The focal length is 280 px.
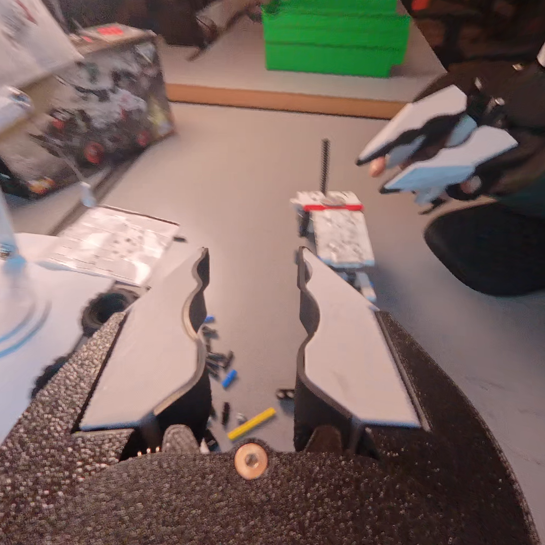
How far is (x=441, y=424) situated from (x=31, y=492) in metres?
0.08

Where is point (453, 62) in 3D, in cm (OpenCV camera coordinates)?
(72.2, -84.2, 121.2)

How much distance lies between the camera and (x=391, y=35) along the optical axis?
22.69 inches

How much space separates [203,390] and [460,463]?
0.186ft

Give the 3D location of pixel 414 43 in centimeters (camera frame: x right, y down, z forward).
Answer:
(38.9, -63.3, 83.1)

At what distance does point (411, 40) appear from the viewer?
33.39 inches

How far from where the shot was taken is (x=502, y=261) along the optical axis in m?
0.31

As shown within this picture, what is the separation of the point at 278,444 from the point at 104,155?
0.46m

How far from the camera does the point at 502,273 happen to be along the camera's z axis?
0.993ft

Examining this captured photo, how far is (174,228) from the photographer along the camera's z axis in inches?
13.98

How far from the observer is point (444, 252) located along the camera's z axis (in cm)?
33.1

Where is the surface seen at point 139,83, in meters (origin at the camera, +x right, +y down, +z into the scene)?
(-0.201, -0.283, 0.426)

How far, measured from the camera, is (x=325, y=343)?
8.2cm

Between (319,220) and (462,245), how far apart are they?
0.628 ft

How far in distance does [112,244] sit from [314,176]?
300 mm

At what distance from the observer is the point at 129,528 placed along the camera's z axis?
0.135ft

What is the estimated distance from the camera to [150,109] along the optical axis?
1.499ft
